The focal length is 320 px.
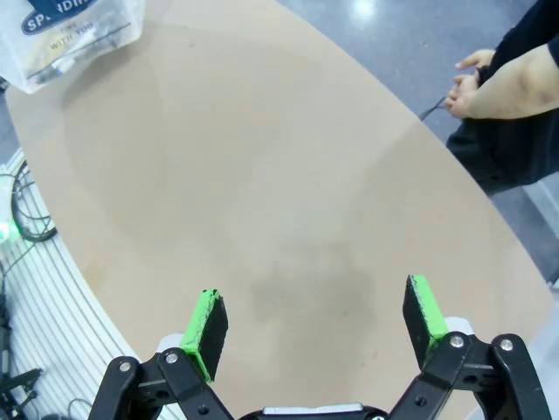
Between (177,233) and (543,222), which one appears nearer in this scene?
(177,233)

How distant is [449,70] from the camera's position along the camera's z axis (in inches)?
58.40

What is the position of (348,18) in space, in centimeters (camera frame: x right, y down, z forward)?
(36.8, -111.0, 152.8)

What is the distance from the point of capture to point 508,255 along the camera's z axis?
1.494ft

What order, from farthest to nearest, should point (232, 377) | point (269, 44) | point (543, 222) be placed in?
point (543, 222)
point (269, 44)
point (232, 377)

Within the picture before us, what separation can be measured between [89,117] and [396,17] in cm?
178.6

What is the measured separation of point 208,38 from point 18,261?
25.75 inches

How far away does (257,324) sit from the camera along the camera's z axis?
1.422 feet

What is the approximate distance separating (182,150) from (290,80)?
8.95 inches

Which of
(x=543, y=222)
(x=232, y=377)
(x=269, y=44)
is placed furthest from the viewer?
(x=543, y=222)

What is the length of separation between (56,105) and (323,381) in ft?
2.354

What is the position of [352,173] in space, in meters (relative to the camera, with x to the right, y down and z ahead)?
(0.108, -0.066, 0.487)

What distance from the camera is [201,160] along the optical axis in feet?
1.613

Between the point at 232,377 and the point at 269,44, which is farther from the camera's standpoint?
the point at 269,44

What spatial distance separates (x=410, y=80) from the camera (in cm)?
145.1

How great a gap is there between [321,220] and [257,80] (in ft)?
0.915

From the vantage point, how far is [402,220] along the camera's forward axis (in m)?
0.471

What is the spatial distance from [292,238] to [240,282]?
0.322 feet

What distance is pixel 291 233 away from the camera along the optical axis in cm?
46.4

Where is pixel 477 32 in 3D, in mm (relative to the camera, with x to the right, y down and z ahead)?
(1254, -1185, 1542)

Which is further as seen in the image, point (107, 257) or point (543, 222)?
point (543, 222)

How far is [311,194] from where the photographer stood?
47.8cm

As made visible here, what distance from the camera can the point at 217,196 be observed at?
47.6cm
